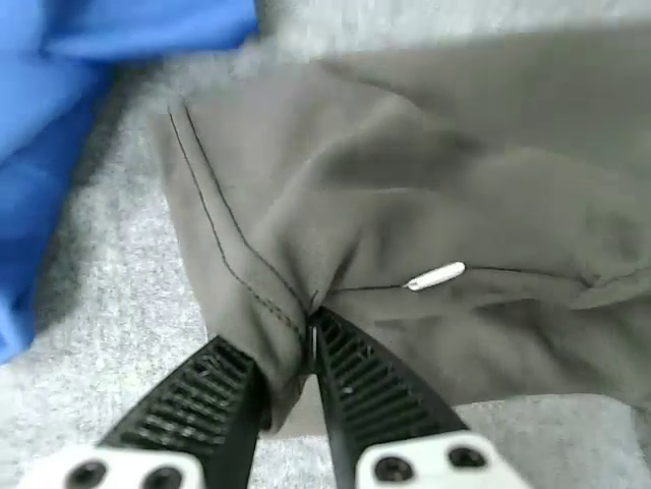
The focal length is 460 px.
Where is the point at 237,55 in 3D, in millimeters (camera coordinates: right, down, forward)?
(-31, -76, 192)

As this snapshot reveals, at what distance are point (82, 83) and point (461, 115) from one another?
0.431 feet

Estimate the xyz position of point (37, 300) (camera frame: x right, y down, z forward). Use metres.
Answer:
(-0.125, 0.028, 0.211)

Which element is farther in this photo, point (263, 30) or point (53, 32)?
point (263, 30)

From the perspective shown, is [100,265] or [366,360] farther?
[100,265]

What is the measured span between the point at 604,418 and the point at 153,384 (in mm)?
212

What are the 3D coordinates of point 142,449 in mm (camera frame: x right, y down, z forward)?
(-28, 35, 77)

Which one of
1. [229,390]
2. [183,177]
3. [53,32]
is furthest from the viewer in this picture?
[183,177]

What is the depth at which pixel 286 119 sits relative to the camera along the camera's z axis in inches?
6.76

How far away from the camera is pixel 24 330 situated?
0.618 feet

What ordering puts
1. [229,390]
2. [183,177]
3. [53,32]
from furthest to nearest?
[183,177] > [53,32] > [229,390]

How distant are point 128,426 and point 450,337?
0.123m

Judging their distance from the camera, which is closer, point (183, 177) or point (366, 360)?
point (366, 360)

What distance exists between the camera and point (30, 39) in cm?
13.9

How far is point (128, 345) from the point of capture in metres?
0.213

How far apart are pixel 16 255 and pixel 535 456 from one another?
24.4 centimetres

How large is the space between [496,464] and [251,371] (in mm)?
52

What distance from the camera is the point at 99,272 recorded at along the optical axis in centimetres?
20.8

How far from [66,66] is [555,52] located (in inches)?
6.67

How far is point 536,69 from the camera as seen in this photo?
0.558ft

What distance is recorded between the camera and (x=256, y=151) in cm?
17.3

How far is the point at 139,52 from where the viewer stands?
0.157 meters

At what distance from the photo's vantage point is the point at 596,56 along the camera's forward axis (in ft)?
0.561
